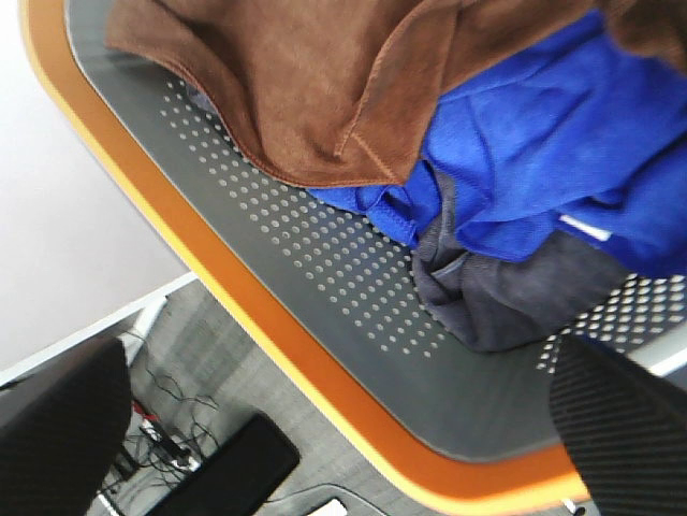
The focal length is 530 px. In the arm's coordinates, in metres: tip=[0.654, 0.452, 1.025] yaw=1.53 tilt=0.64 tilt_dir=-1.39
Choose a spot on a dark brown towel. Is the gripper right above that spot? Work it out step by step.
Dark brown towel: at (323, 87)
Where the gripper would land: (577, 144)
Error right in the image ~ -0.141 m
Error up in the image ~ 0.012 m
Image right, in the arm's axes = (cos(yaw), sin(yaw)) = (cos(1.53), sin(1.53)) = (0.041, 0.999)
Image up, in the arm's axes = (-sin(yaw), cos(yaw)) = (-0.999, 0.041)
Move = error right * image right + error up * image up = -0.141 * (0.041, 0.999) + 0.012 * (-0.999, 0.041) = (-0.018, -0.140) m
Goal = tip + move = (0.654, 0.452) + (-0.018, -0.140) = (0.636, 0.312) m
Distance to move = sqrt((-0.018)**2 + (-0.140)**2) = 0.141 m
Lined up (within 0.02 m)? 0.141 >= 0.02, so no
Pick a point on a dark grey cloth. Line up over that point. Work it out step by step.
Dark grey cloth: at (505, 302)
Where the gripper would land: (577, 144)
Error right in the image ~ -0.019 m
Error up in the image ~ -0.104 m
Image right, in the arm's axes = (cos(yaw), sin(yaw)) = (cos(1.53), sin(1.53)) = (0.041, 0.999)
Image up, in the arm's axes = (-sin(yaw), cos(yaw)) = (-0.999, 0.041)
Move = error right * image right + error up * image up = -0.019 * (0.041, 0.999) + (-0.104) * (-0.999, 0.041) = (0.103, -0.023) m
Goal = tip + move = (0.654, 0.452) + (0.103, -0.023) = (0.757, 0.429) m
Distance to move = sqrt(0.103**2 + (-0.023)**2) = 0.106 m
Lined up before moving (within 0.02 m)? 0.106 >= 0.02, so no
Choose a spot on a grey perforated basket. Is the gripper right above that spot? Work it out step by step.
Grey perforated basket: at (323, 270)
Where the gripper would land: (577, 144)
Error right in the image ~ -0.116 m
Error up in the image ~ -0.091 m
Image right, in the arm's axes = (cos(yaw), sin(yaw)) = (cos(1.53), sin(1.53)) = (0.041, 0.999)
Image up, in the arm's axes = (-sin(yaw), cos(yaw)) = (-0.999, 0.041)
Move = error right * image right + error up * image up = -0.116 * (0.041, 0.999) + (-0.091) * (-0.999, 0.041) = (0.086, -0.120) m
Goal = tip + move = (0.654, 0.452) + (0.086, -0.120) = (0.740, 0.332) m
Distance to move = sqrt(0.086**2 + (-0.120)**2) = 0.148 m
Lined up (within 0.02 m)? 0.148 >= 0.02, so no
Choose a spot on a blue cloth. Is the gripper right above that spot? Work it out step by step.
Blue cloth: at (537, 151)
Where the gripper would land: (577, 144)
Error right in the image ~ -0.020 m
Error up in the image ~ -0.007 m
Image right, in the arm's axes = (cos(yaw), sin(yaw)) = (cos(1.53), sin(1.53)) = (0.041, 0.999)
Image up, in the arm's axes = (-sin(yaw), cos(yaw)) = (-0.999, 0.041)
Move = error right * image right + error up * image up = -0.020 * (0.041, 0.999) + (-0.007) * (-0.999, 0.041) = (0.006, -0.020) m
Goal = tip + move = (0.654, 0.452) + (0.006, -0.020) = (0.660, 0.432) m
Distance to move = sqrt(0.006**2 + (-0.020)**2) = 0.021 m
Lined up (within 0.02 m)? 0.021 >= 0.02, so no
